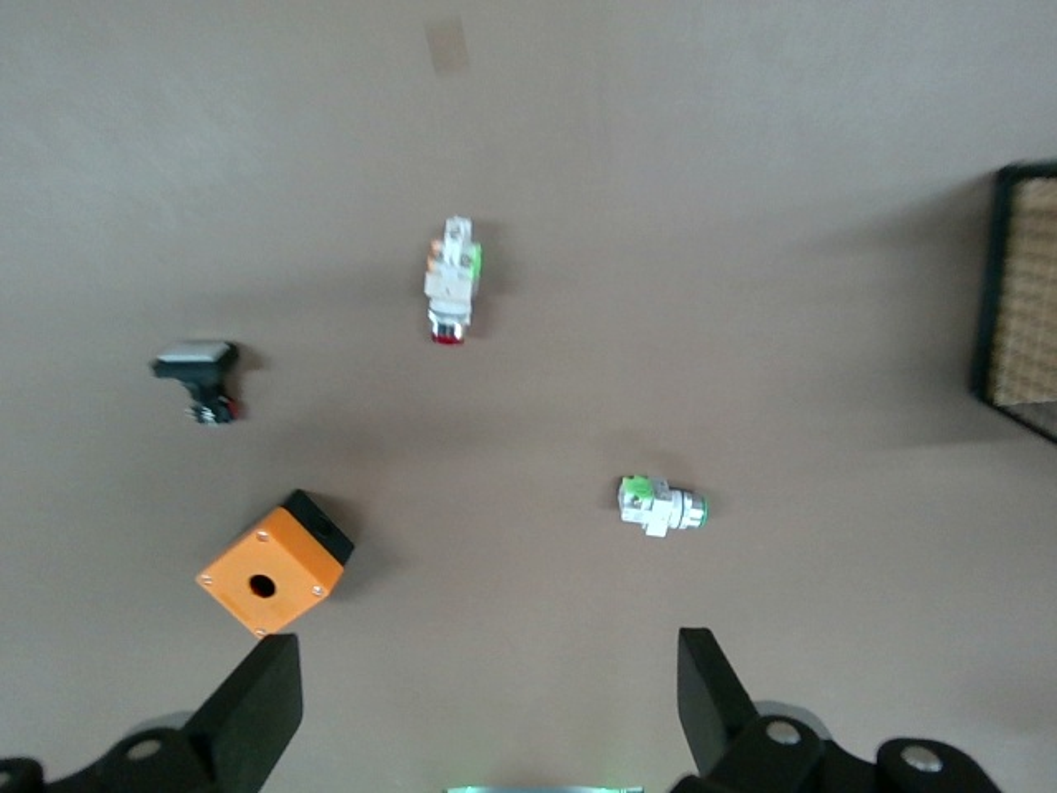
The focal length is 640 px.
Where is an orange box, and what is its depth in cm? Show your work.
Pixel: (274, 564)
Edges: (248, 532), (313, 606)
Apparent size = √((313 - 248)² + (606 - 532)²) = 98 px
Physical size ≈ 7.4 cm
Depth = focal length × physical size / apparent size = 640 × 7.4 / 98 = 48.3 cm
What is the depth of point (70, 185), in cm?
44.2
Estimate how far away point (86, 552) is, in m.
0.555
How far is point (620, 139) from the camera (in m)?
0.409
